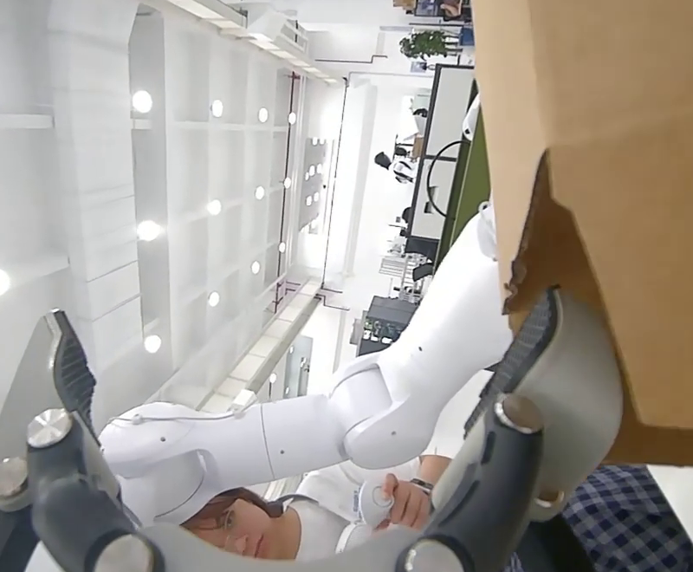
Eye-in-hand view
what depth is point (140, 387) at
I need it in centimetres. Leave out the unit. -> 467.2
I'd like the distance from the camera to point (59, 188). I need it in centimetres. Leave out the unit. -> 376.5
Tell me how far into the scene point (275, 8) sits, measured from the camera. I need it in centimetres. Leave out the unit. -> 468.3
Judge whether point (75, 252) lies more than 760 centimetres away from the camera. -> no
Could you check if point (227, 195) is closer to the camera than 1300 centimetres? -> yes
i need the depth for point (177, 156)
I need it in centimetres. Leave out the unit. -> 484.2
